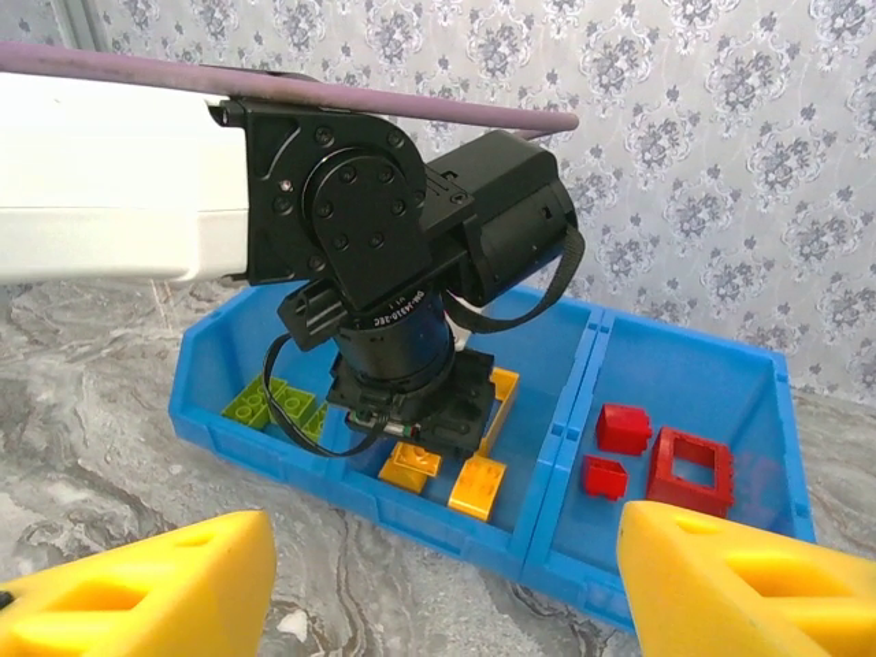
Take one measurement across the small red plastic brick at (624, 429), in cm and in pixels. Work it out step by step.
Real size ~ 4.8 cm
Edges: (597, 425), (652, 434)
Apparent size = sqrt((652 - 597)**2 + (434 - 425)**2) = 56 px
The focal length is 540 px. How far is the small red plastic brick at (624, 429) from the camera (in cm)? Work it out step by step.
Depth = focal length * real size / apparent size = 540 * 4.8 / 56 = 46.3 cm
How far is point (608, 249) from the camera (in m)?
0.60
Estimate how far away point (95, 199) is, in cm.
14.5
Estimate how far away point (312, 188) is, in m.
0.17
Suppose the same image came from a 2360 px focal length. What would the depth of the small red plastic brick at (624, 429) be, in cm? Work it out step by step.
Depth = focal length * real size / apparent size = 2360 * 4.8 / 56 = 202.3 cm
